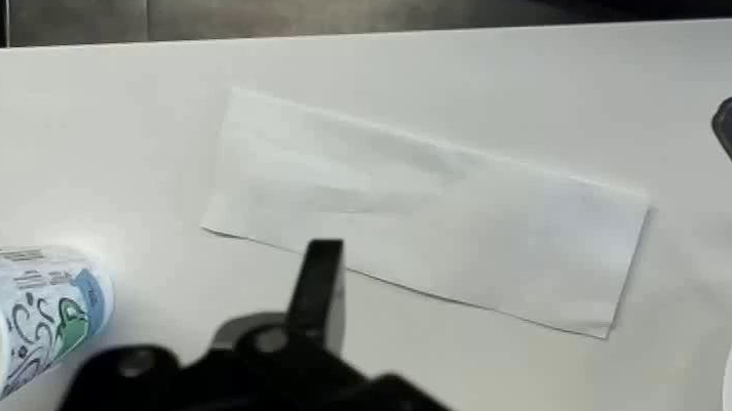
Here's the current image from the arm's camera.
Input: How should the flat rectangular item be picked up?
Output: Pinch it gently at an edge or corner so it doesn't crease or tear.
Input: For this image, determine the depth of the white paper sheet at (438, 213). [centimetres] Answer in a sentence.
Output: Relative to the camera, the white paper sheet at (438, 213) sits at a depth of 40.2 centimeters.
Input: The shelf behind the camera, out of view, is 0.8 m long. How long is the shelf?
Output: The shelf is 0.8 m long.
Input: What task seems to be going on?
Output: Possibly folding or picking something up
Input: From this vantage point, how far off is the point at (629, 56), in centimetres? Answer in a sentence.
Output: The image puts the point at (629, 56) at a depth of 37.6 centimeters.
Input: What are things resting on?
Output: A smooth white tabletop
